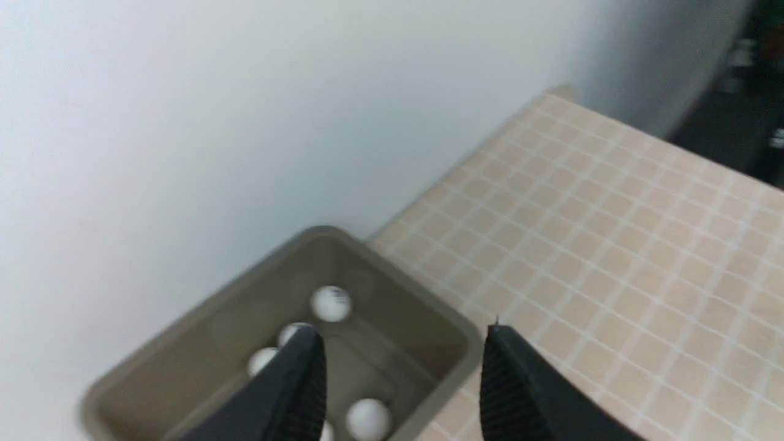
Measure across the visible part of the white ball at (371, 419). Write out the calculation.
Actual size ≈ 4.4 cm
Opposite edges: (346, 419), (391, 419)
Size in pixels = 391 − 346 = 45 px
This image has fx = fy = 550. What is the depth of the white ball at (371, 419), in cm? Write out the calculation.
Distance from the camera = focal length × actual size ÷ size in pixels = 550 × 4.4 ÷ 45 = 53.8 cm
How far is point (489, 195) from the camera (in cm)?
76.1
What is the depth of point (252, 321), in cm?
56.6
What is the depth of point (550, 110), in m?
0.902
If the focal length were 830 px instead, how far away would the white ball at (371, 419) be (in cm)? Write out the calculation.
Distance from the camera = focal length × actual size ÷ size in pixels = 830 × 4.4 ÷ 45 = 81.2 cm
